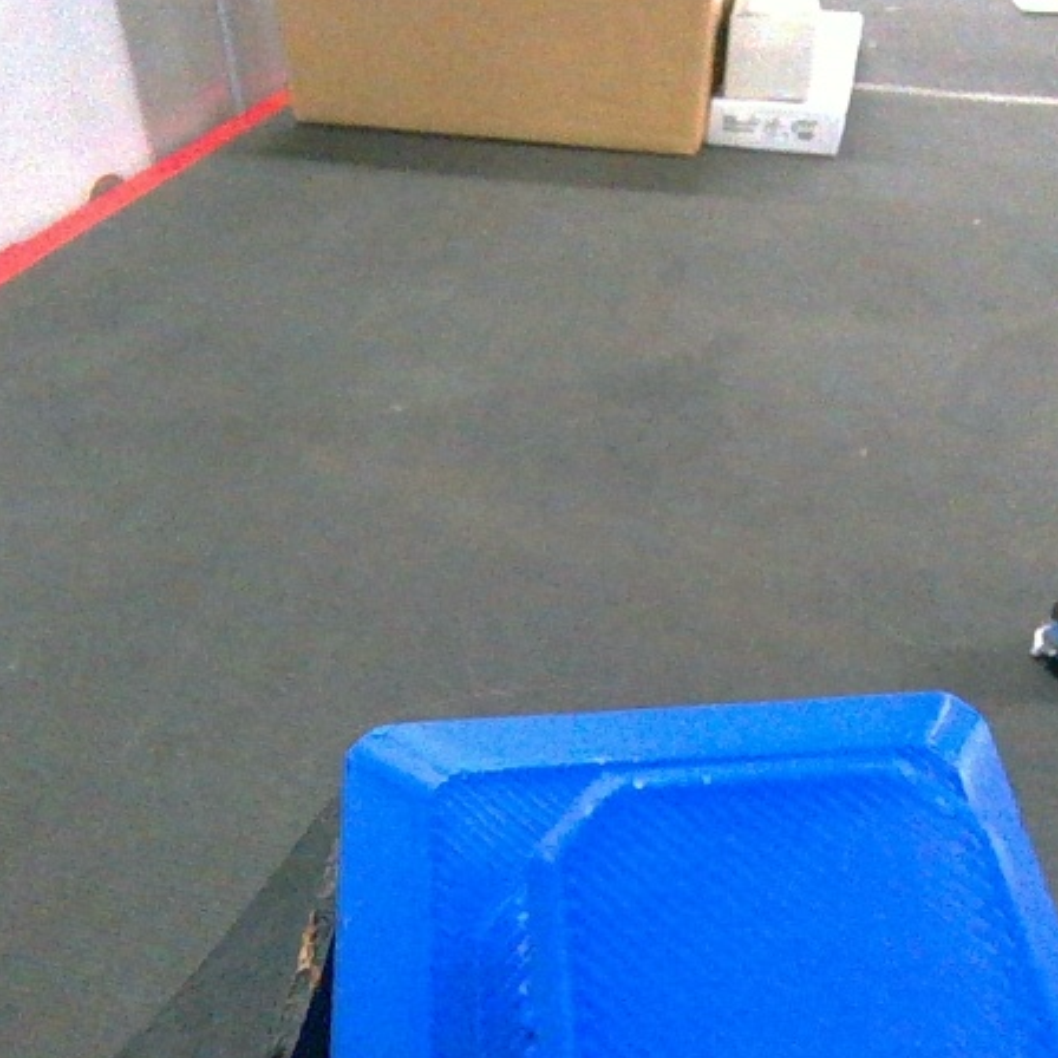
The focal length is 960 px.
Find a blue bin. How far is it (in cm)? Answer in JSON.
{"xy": [702, 900], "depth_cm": 6.2}
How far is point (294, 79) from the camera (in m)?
1.03
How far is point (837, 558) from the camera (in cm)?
48.4
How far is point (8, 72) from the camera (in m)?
0.78
